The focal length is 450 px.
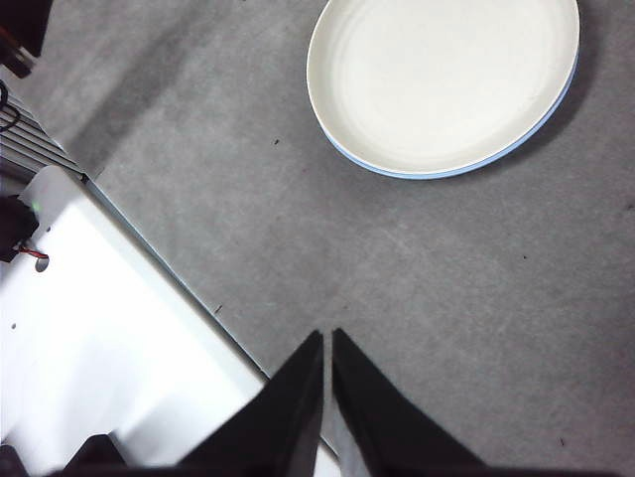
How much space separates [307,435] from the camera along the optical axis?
0.090 meters

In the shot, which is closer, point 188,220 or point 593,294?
point 593,294

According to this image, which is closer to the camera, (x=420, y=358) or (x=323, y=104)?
(x=420, y=358)

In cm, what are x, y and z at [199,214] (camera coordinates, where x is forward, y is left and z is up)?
(41.3, 11.6, 2.1)

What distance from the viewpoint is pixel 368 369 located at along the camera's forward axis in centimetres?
9.8

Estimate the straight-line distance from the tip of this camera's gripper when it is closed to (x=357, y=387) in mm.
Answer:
35

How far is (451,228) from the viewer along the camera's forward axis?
32.7 cm

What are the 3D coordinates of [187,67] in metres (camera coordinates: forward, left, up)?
(0.473, 0.146, 0.179)

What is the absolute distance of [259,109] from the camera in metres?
0.423

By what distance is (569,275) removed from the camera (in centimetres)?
29.1

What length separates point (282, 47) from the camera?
0.435 m

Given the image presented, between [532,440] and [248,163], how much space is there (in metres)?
0.307

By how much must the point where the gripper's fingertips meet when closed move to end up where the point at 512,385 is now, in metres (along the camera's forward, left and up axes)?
(0.162, -0.118, -0.064)

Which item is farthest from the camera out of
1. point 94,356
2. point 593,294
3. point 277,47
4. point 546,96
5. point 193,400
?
point 277,47

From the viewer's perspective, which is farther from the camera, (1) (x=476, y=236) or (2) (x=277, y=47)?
(2) (x=277, y=47)

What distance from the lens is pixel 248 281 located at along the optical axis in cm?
37.5

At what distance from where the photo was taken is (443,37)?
36.7 centimetres

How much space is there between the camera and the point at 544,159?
0.318m

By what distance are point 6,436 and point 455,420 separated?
0.412m

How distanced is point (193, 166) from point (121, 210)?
0.089 metres

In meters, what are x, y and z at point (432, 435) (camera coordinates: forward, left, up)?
(0.073, -0.017, -0.032)

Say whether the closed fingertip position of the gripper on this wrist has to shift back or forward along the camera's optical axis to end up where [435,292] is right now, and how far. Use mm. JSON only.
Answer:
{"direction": "forward", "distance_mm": 196}

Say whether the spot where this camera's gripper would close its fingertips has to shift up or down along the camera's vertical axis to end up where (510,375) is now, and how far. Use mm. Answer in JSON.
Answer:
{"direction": "down", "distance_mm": 59}

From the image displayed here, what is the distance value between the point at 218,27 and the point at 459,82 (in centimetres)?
26.9

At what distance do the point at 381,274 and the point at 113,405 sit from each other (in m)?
0.256

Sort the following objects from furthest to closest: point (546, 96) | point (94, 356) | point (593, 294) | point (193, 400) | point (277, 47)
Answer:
point (277, 47) > point (94, 356) > point (193, 400) > point (546, 96) > point (593, 294)

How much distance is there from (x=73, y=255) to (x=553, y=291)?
431mm
